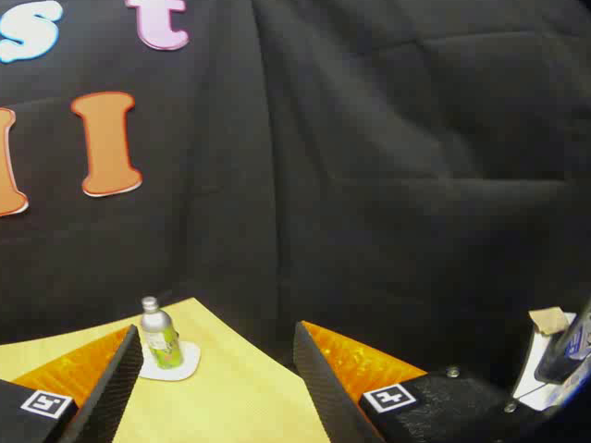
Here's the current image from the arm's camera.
Please tell me the depth of the white coaster near (x=187, y=362) as seen from the camera. (Unit: cm) Number only. 54.2
How far does the camera sit from point (x=164, y=174)? (Unit: cm) Number only. 76.2
Please compare point (x=341, y=341) and point (x=379, y=129) and say which is nearer to the camera. point (x=341, y=341)
If you measured from the camera, would point (x=258, y=31) or point (x=402, y=118) be closer? point (x=402, y=118)
Please identify which of point (x=153, y=49) and point (x=205, y=54) is nearest the camera. point (x=153, y=49)
How much distance lies between point (x=379, y=129) and the white coaster near (x=187, y=362), point to point? (Unit: cm) Number only. 72.7
Measure how far point (x=402, y=118) and point (x=153, y=49) are from each other. (Unit: cm) Number only. 70.4
